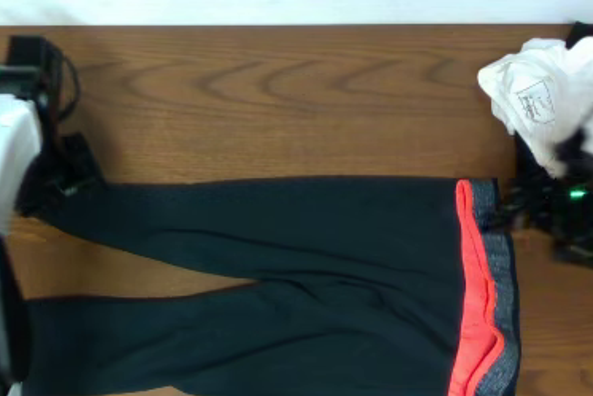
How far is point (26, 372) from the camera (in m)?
0.58
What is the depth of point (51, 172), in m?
0.78
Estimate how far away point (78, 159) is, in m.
0.84
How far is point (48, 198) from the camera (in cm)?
82.9
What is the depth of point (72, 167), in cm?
82.5
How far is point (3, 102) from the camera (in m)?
0.63
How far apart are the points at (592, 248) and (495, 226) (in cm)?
10.3
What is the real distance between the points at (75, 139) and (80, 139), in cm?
0.6
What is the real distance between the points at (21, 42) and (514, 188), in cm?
54.6
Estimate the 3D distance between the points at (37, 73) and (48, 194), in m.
0.18
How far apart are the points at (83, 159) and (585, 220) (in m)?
0.54
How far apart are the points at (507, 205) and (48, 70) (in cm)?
51.1
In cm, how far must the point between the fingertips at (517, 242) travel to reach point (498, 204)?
7.0
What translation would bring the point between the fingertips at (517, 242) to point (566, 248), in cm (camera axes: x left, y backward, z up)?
-1.6, 9.2, -1.2
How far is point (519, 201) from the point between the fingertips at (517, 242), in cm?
9.6
